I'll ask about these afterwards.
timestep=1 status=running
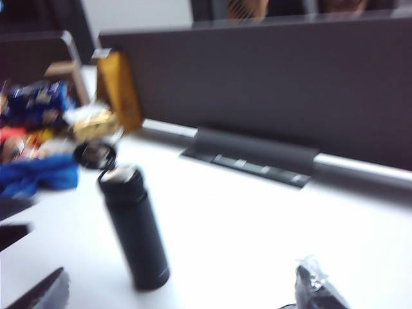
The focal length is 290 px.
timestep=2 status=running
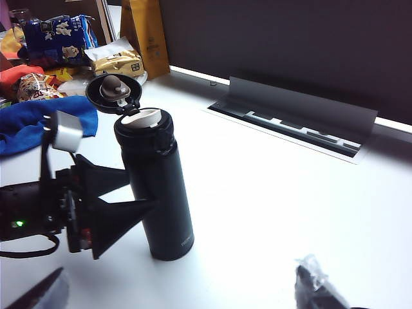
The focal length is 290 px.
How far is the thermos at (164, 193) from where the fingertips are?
24.0 centimetres
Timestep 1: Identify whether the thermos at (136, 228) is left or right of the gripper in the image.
Left
